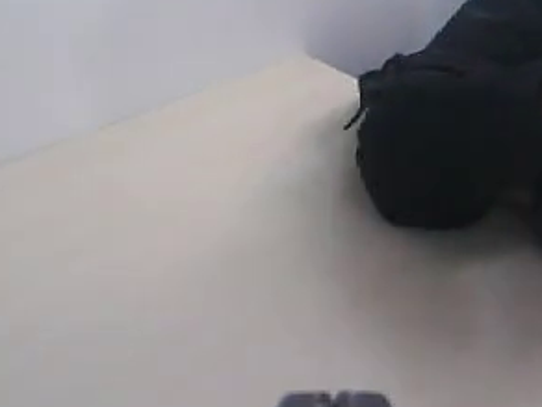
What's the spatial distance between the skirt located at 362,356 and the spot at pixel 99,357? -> I'd need a view that shows the skirt, and this one doesn't.
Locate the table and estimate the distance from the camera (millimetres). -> 21,368, 654mm
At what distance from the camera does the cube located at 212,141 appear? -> There isn't a cube in this view.
